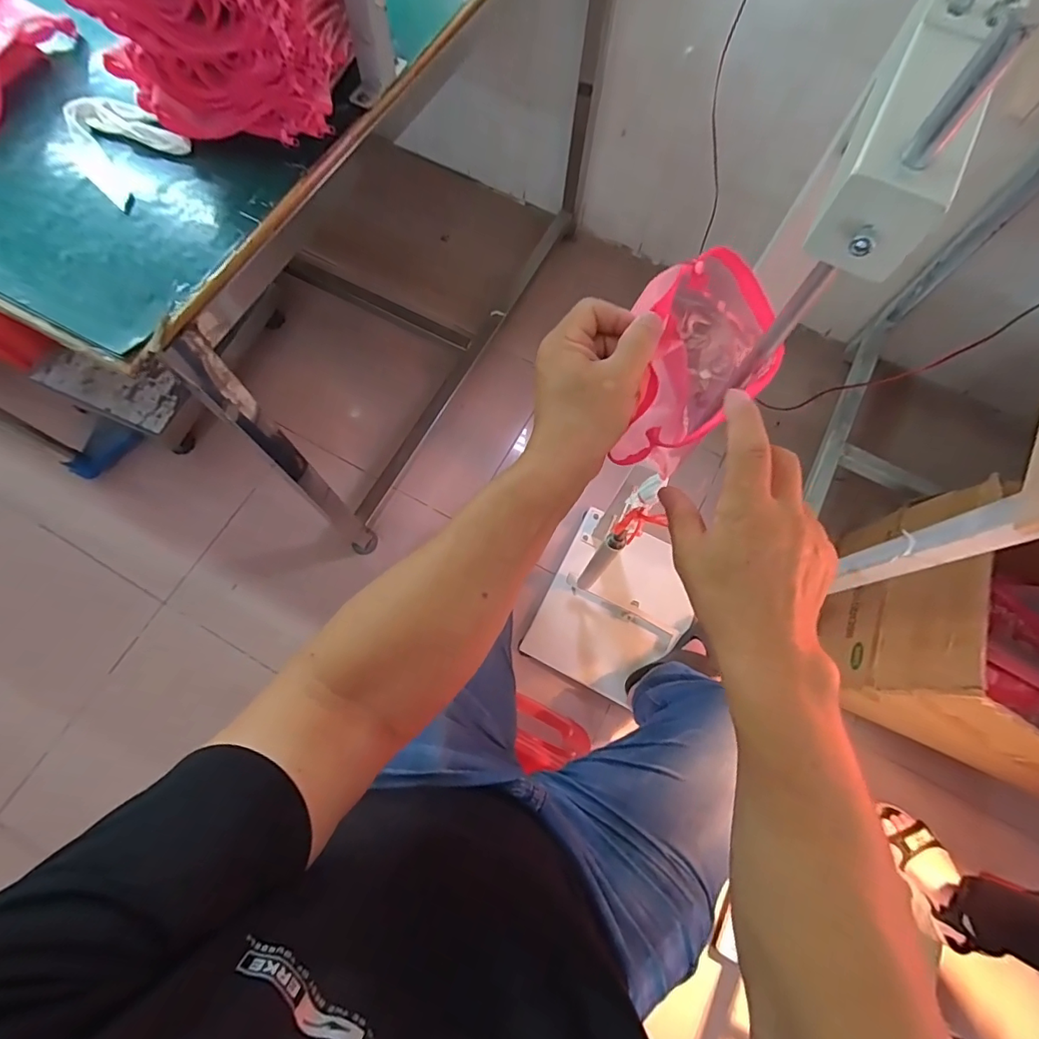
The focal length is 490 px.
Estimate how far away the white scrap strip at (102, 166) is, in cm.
52.8
